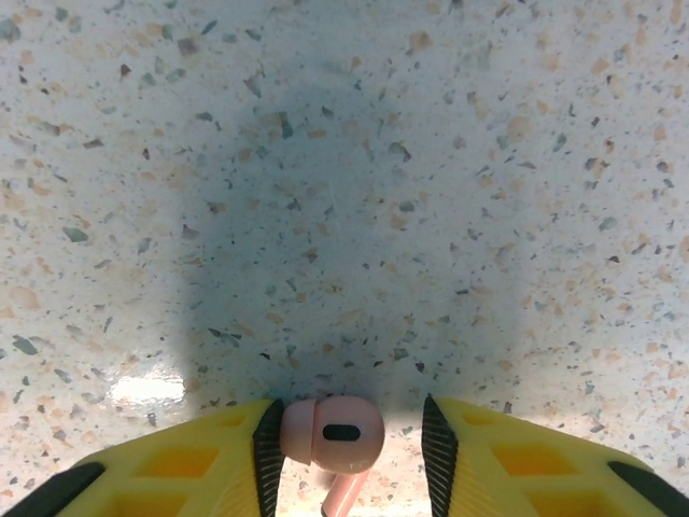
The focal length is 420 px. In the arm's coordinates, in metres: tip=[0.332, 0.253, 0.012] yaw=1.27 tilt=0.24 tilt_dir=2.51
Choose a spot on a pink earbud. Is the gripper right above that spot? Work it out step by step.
Pink earbud: pixel (336, 433)
Where the gripper would land: (352, 419)
Gap right in the picture ≈ -0.004 m
Gap up in the picture ≈ 0.002 m
Picture right, in the arm's axes = (cos(yaw), sin(yaw)) = (cos(1.27), sin(1.27)) = (0.296, 0.955)
Picture up, in the arm's axes = (-sin(yaw), cos(yaw)) = (-0.955, 0.296)
Move = gap right × picture right + gap up × picture up = -0.004 × (0.296, 0.955) + 0.002 × (-0.955, 0.296) = (-0.003, -0.003) m
Goal = tip + move = (0.332, 0.253) + (-0.003, -0.003) = (0.329, 0.250) m
Distance to move = √((-0.003)² + (-0.003)²) = 0.004 m
Lined up (within 0.02 m)? 0.004 < 0.02, so yes
